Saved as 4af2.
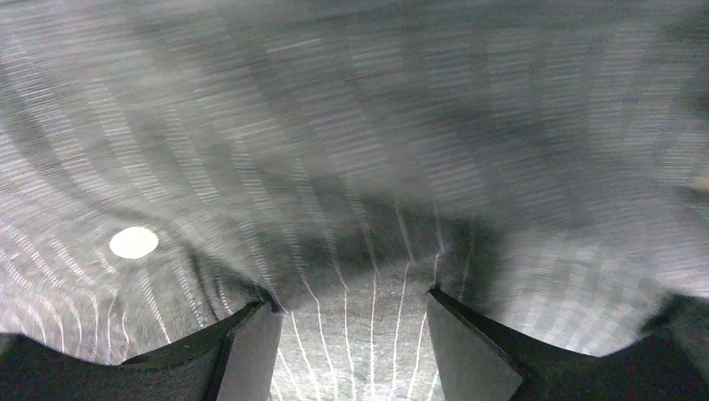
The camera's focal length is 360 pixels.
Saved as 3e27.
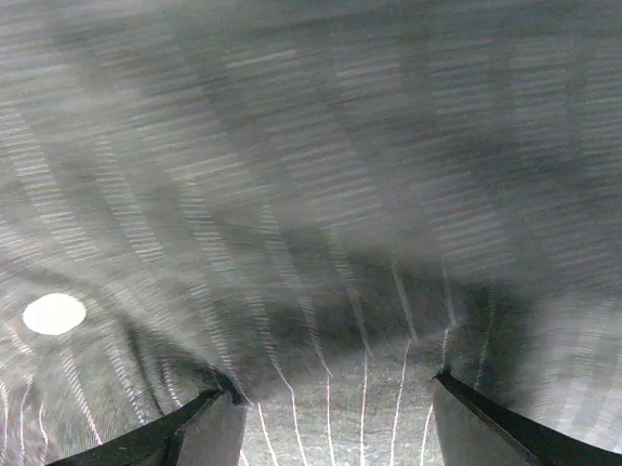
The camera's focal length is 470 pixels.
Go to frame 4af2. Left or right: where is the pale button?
Left
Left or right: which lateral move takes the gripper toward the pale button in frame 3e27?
Left
